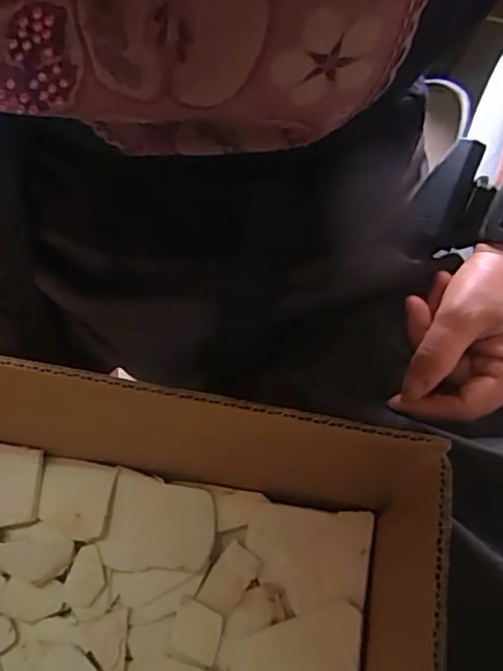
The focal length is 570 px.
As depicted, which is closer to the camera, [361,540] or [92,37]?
[92,37]

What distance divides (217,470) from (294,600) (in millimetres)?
86

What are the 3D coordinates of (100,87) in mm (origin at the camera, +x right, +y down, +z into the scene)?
(-54, -86, 201)

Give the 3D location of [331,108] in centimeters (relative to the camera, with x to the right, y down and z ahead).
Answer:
(2.9, -8.2, 21.7)

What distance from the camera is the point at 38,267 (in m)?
0.332

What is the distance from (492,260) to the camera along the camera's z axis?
326mm

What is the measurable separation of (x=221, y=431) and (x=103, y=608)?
0.125 meters

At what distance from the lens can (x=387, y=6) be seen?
18.6 cm

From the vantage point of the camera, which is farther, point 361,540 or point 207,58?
point 361,540

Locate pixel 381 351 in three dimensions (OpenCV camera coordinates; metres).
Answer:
(0.073, 0.011, 0.332)

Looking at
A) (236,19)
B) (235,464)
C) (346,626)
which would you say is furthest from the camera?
(235,464)

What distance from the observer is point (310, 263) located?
12.84 inches

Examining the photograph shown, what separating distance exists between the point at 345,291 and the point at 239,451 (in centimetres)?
11.5

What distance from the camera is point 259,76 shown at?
0.195 metres

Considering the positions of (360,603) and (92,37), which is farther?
(360,603)

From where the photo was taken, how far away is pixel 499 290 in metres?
0.311

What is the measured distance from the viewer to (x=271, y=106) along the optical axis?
0.677 feet

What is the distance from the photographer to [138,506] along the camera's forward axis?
34.1cm

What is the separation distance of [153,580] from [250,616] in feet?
0.195

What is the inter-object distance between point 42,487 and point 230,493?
12.3 cm

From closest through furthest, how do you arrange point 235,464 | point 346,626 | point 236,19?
point 236,19 < point 346,626 < point 235,464

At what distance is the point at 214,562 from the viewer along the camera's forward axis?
32.9 cm

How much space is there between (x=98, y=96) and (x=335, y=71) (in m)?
0.083
